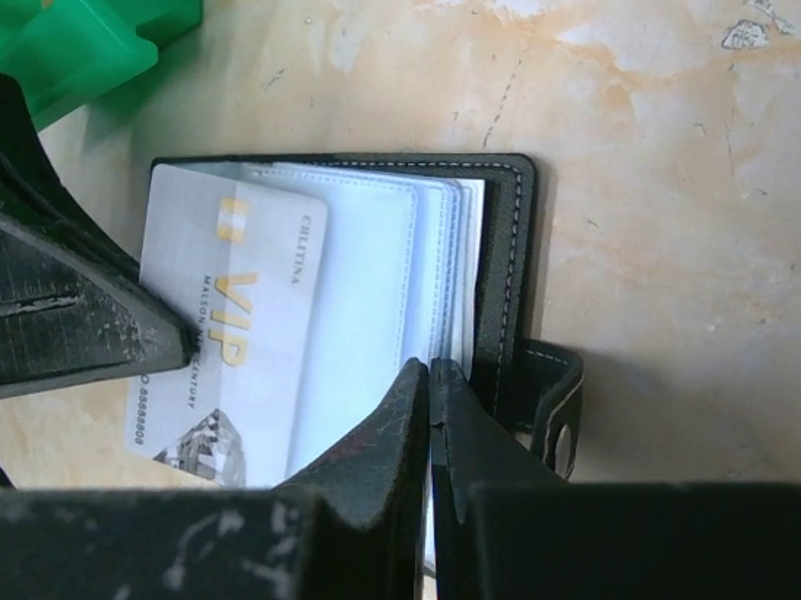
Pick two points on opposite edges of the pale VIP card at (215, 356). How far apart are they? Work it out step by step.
Actual size ≈ 8.5 cm
Edge pixels: (198, 475), (242, 183)
Apparent size = √((242 - 198)² + (475 - 183)²) = 295 px
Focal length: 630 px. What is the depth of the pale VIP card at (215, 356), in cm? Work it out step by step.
Distance from the camera = focal length · actual size / apparent size = 630 · 8.5 / 295 = 18.2 cm
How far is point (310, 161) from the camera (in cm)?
18.6
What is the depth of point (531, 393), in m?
0.139
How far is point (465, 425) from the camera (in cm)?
10.0
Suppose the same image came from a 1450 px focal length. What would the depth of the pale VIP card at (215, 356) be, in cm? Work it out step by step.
Distance from the camera = focal length · actual size / apparent size = 1450 · 8.5 / 295 = 41.8 cm
